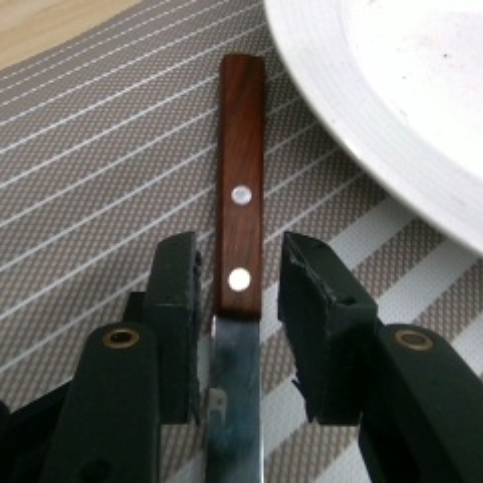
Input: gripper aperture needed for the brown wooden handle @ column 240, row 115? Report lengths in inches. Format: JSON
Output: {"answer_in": 0.5}
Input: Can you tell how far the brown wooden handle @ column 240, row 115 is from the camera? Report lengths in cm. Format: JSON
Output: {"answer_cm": 14.2}
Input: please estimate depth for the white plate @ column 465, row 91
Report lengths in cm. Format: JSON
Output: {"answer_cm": 16.4}
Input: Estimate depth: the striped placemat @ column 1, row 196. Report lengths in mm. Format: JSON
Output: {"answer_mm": 137}
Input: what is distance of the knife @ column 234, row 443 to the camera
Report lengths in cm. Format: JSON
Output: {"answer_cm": 10.8}
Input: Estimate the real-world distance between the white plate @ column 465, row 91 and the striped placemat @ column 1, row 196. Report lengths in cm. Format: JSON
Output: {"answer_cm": 17.1}
